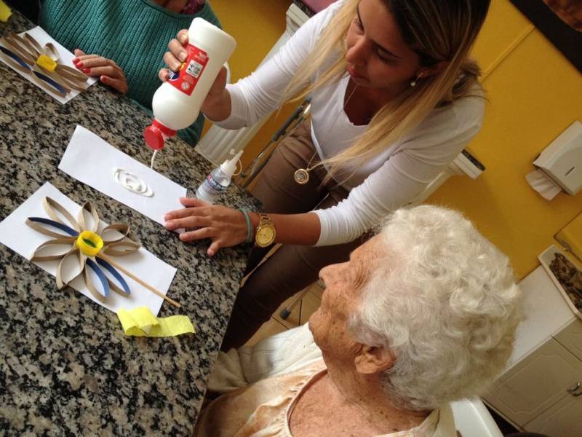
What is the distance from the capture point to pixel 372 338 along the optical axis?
2.45 feet

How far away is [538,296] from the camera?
2570 mm

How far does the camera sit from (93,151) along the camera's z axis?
904 millimetres

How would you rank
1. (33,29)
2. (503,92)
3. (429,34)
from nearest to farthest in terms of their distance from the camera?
(429,34), (33,29), (503,92)

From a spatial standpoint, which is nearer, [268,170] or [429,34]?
[429,34]

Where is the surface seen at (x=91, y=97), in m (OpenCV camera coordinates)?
(-0.46, -0.28, 1.04)

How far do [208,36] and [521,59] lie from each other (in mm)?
1949

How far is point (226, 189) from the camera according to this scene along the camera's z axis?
1087 millimetres

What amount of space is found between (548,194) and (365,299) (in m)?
2.21

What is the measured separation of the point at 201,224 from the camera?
3.06ft

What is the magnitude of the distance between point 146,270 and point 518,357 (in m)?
2.38

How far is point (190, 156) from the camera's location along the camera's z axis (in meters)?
1.14

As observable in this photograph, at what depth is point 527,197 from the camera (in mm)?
2566

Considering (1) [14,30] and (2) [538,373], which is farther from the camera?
(2) [538,373]

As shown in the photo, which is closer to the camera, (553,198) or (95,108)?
(95,108)

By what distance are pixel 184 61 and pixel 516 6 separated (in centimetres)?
193

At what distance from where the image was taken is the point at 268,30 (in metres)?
2.23

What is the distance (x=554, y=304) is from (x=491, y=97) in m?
1.16

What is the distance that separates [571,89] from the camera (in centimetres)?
232

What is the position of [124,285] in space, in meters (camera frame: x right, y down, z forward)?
(-0.27, 0.11, 0.74)

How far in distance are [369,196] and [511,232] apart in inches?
72.3

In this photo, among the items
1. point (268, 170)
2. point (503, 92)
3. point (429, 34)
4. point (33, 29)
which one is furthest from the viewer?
point (503, 92)

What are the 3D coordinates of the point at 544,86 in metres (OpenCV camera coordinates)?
(1.30, -0.68, 2.31)
